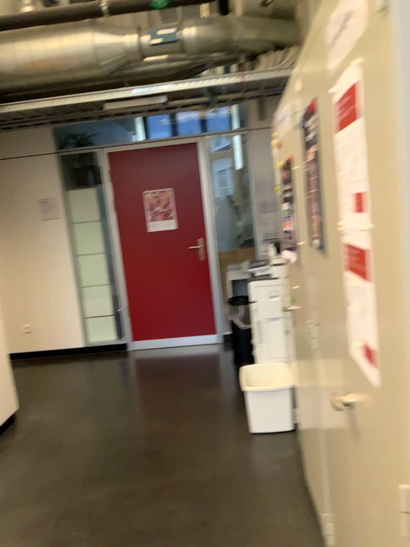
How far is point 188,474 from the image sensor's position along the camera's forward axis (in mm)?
2498

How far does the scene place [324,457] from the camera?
1721 millimetres

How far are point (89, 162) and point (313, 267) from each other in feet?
12.4

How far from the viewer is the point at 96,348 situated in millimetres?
4977

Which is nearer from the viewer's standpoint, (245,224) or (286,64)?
(286,64)

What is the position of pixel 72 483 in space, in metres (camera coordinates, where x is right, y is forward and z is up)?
(-0.74, 2.54, -1.21)

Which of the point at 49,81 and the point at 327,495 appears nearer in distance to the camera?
the point at 327,495

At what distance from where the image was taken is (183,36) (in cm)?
331

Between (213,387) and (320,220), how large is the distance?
2.53 metres

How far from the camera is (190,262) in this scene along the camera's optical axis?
15.6 ft

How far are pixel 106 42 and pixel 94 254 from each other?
2.25 meters

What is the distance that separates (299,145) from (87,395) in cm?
289

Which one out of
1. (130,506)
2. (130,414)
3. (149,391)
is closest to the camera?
(130,506)

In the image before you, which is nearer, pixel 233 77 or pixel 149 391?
pixel 233 77

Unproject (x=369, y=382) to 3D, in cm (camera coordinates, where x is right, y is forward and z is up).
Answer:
(33, 89, -23)

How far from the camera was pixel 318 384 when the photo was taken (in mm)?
1763

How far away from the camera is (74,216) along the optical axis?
485 cm

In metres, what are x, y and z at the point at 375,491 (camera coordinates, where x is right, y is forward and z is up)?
(0.36, 0.94, -0.47)

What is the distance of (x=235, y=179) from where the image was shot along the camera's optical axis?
467 centimetres

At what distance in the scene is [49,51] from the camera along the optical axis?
3.30 meters

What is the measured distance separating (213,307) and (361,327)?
3878 mm

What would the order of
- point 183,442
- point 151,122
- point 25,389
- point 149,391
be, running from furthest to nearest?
point 151,122 → point 25,389 → point 149,391 → point 183,442

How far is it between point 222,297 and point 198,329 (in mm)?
432
